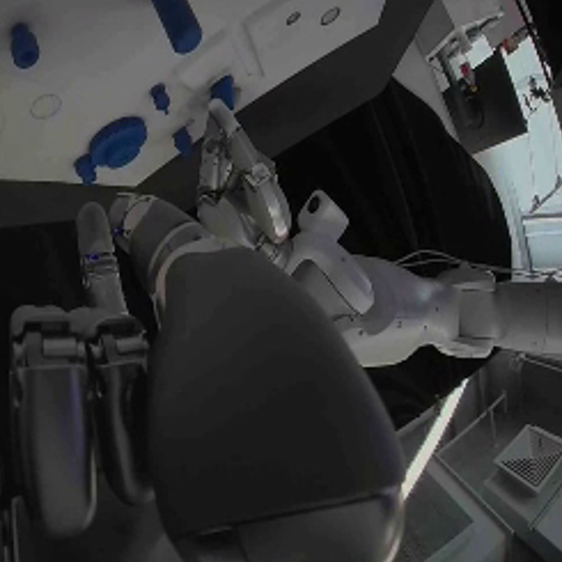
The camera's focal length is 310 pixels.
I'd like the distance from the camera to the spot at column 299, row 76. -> about 0.394 m
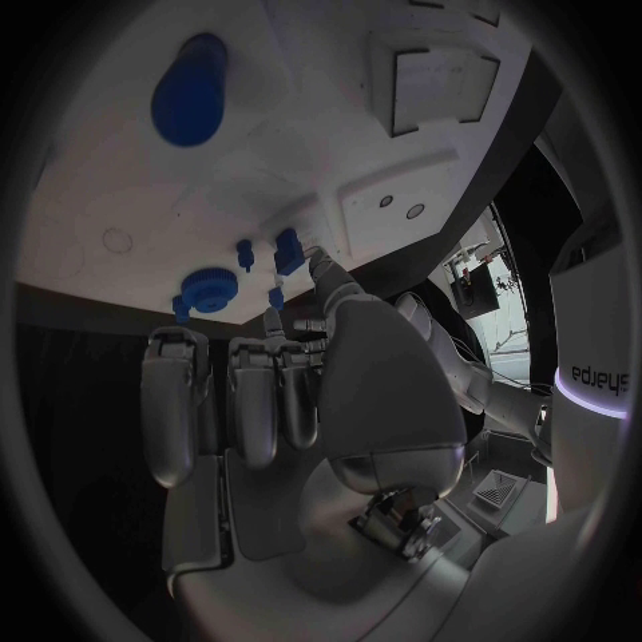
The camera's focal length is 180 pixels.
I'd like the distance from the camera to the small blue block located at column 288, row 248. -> about 0.133 m
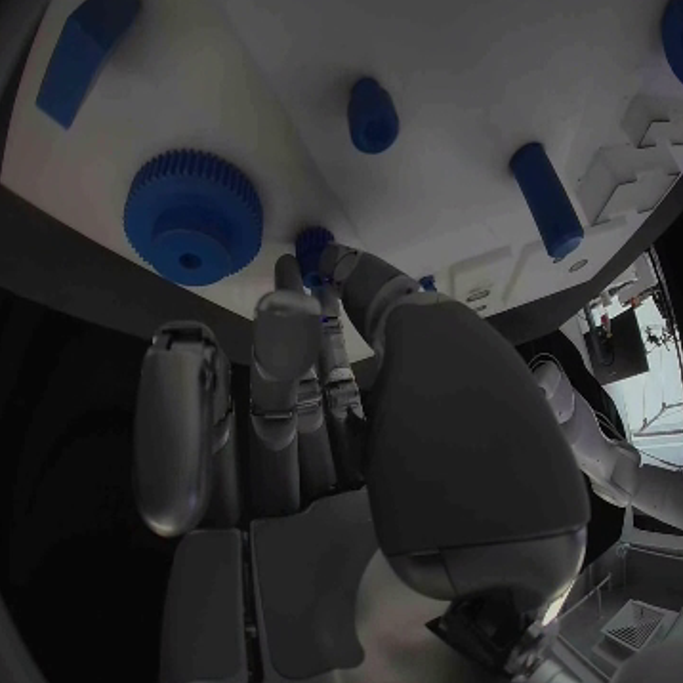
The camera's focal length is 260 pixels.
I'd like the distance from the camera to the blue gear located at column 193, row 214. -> about 0.085 m
